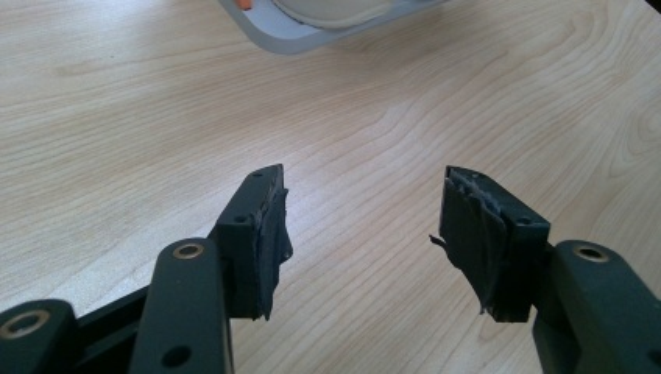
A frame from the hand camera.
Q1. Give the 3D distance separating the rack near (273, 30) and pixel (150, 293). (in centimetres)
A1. 18.3 centimetres.

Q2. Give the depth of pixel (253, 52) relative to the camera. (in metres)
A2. 0.205 metres.

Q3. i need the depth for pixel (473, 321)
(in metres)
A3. 0.169 metres.

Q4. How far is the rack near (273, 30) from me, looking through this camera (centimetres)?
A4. 20.3 centimetres.

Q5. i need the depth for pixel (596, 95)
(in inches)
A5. 11.9 inches.

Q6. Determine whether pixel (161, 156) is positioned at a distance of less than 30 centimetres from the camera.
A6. Yep.

